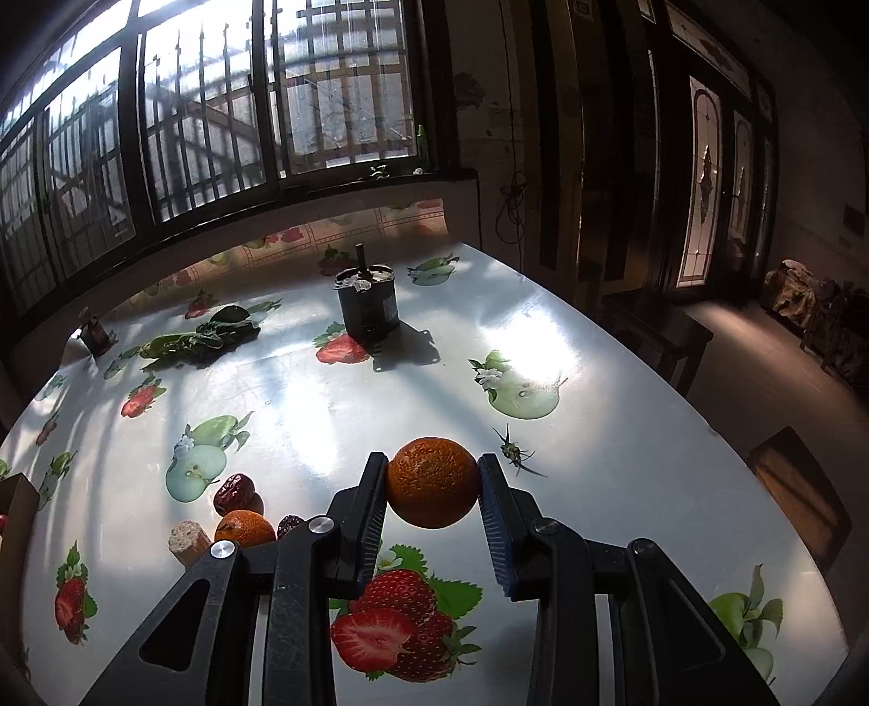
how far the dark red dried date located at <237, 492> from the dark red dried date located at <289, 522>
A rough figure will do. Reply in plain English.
roughly 4 cm
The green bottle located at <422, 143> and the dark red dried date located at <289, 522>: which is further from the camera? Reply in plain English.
The green bottle, it's more distant.
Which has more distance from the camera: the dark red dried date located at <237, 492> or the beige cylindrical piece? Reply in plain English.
The farther one is the dark red dried date.
